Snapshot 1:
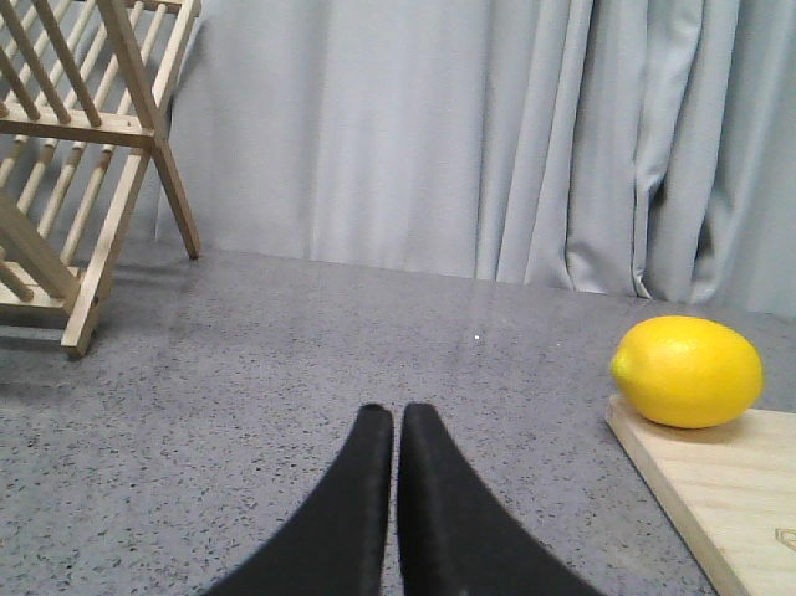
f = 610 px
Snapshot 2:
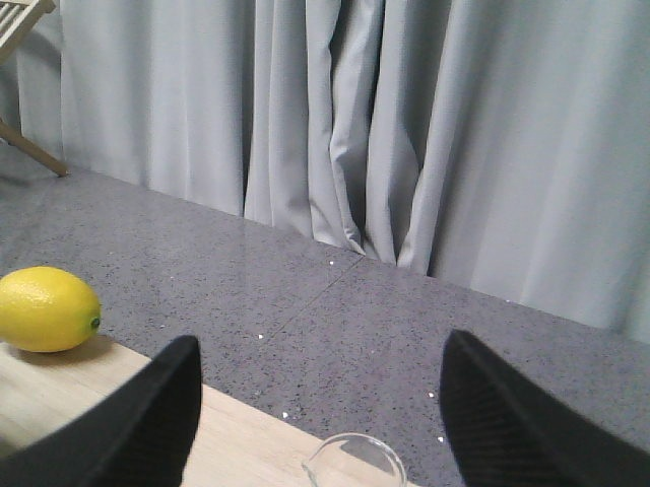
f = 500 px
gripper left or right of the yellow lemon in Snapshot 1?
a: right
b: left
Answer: b
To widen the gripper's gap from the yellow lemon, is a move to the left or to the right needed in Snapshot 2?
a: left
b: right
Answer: b
